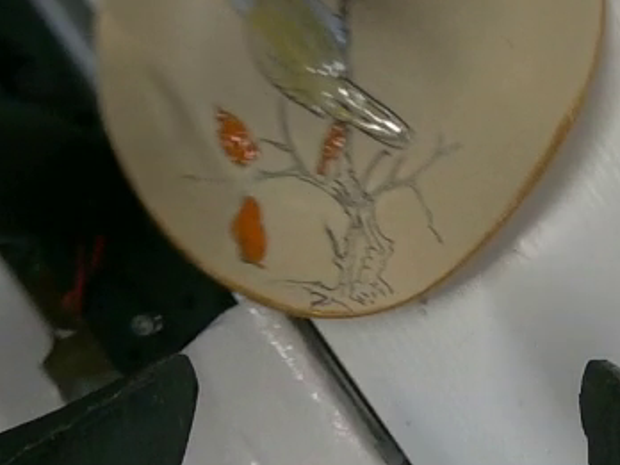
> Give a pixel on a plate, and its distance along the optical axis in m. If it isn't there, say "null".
(358,61), 0.269 metres
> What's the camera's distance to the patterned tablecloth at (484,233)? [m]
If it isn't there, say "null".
null
